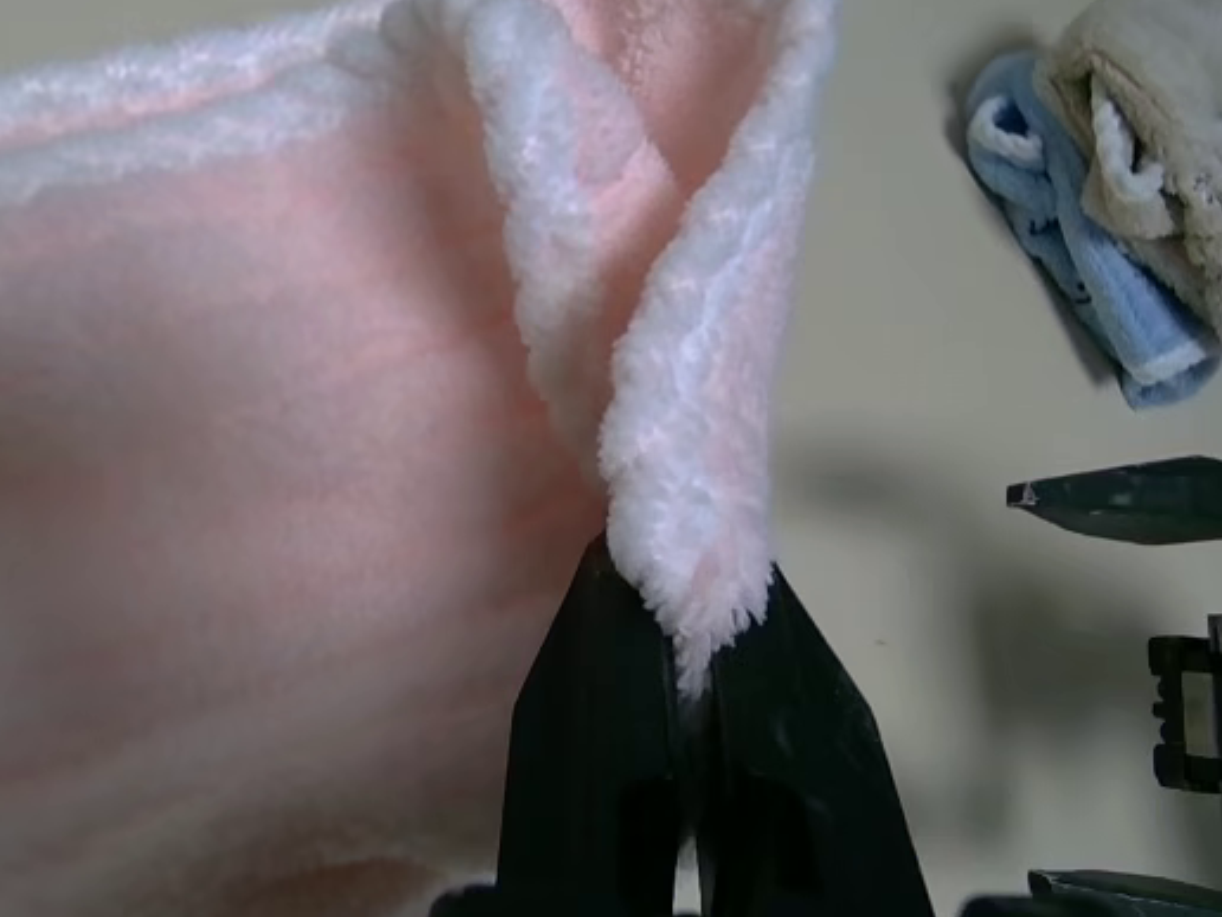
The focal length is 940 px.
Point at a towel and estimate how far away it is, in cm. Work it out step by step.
Location: (1021, 155)
Endpoints: (980, 74), (1180, 396)
Apparent span = √((1180 - 980)² + (396 - 74)²) = 379 px
Actual span ≈ 15.6 cm
Distance from the camera = focal length × actual span / apparent span = 940 × 15.6 / 379 = 38.7 cm
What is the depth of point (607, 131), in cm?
13.1
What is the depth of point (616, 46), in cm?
13.9
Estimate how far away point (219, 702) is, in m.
0.138
